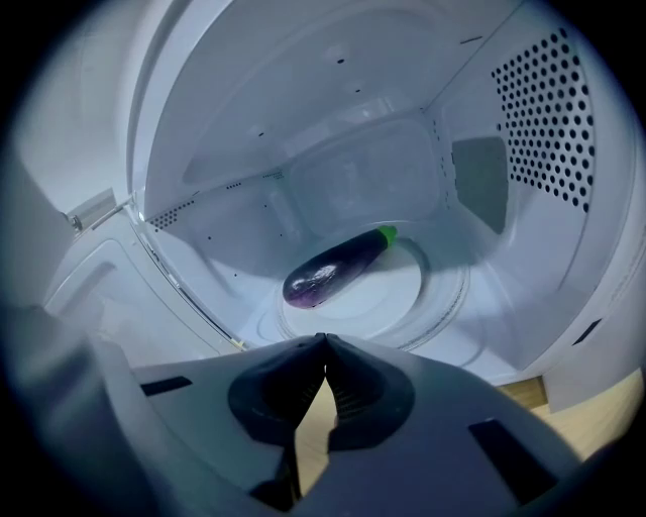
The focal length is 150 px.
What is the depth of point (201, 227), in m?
0.16
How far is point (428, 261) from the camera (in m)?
0.17
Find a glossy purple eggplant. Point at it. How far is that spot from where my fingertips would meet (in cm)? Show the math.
Where the fingertips would meet: at (315, 329), depth ≈ 10.7 cm
Glossy purple eggplant: at (332, 268), depth ≈ 16.0 cm
Forward = object depth - fingertip depth = 16.0 - 10.7 = 5.3 cm
Right of the fingertips ≈ 1.5 cm
Down from the fingertips ≈ -4.2 cm
Distance = √(forward² + right² + down²) = √(5.3² + 1.5² + (-4.2)²) = 6.9 cm
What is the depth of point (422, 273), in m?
0.15
